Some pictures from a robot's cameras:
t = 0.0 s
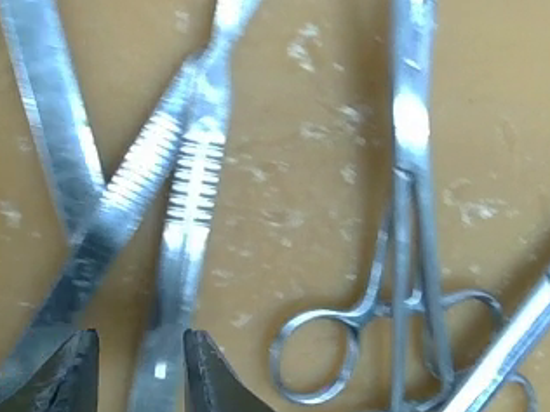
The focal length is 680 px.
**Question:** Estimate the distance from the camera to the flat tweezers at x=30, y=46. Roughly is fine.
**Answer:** About 13 cm

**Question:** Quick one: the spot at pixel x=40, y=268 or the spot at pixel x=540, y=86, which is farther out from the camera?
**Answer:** The spot at pixel x=540, y=86

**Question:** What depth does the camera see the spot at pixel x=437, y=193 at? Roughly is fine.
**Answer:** About 18 cm

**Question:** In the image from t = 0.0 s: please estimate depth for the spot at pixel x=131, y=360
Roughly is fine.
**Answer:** About 16 cm

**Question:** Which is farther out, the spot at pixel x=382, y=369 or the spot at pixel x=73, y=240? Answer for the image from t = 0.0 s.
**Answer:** The spot at pixel x=382, y=369

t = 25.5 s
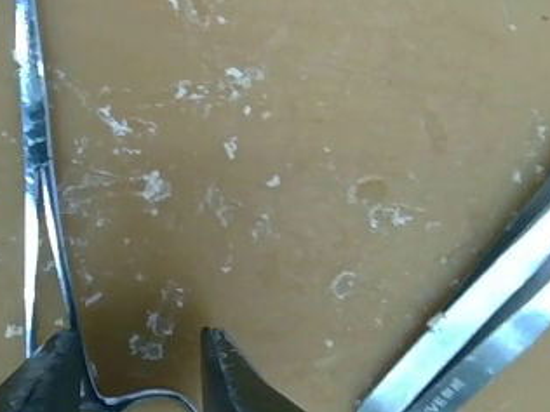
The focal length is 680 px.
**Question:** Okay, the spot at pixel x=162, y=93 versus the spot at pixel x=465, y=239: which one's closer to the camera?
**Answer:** The spot at pixel x=162, y=93

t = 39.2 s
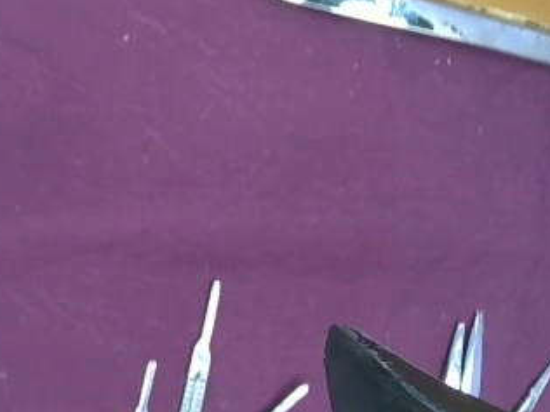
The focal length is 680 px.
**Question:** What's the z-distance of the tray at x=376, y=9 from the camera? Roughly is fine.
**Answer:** About 29 cm

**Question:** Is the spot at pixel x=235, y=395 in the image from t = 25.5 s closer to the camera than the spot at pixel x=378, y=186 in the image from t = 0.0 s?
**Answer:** Yes

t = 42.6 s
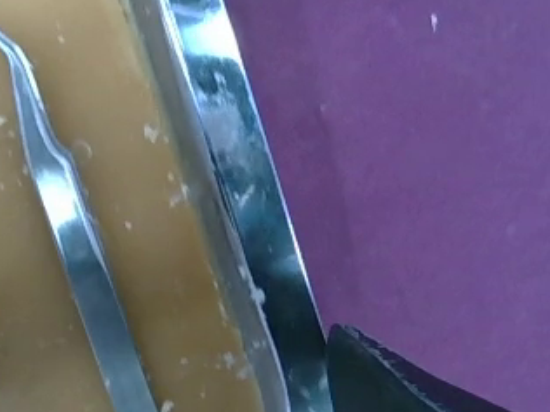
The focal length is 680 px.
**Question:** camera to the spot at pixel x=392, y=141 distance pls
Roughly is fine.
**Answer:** About 17 cm

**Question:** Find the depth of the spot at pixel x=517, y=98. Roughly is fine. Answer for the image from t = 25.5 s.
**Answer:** About 15 cm

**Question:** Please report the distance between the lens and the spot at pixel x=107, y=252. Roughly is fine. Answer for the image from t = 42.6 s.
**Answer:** About 15 cm

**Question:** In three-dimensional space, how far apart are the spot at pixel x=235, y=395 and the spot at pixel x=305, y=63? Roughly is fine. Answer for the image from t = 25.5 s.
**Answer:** About 7 cm

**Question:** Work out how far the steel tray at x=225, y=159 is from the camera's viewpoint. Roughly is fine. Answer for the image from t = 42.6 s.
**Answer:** About 15 cm

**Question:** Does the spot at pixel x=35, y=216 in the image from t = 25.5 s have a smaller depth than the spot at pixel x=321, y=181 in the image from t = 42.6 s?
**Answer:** Yes

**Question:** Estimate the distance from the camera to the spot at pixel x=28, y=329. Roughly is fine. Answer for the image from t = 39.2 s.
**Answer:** About 28 cm

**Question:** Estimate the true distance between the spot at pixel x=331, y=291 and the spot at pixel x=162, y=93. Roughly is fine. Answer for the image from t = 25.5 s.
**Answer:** About 6 cm

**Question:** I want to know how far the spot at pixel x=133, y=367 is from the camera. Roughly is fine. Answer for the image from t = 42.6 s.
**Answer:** About 16 cm

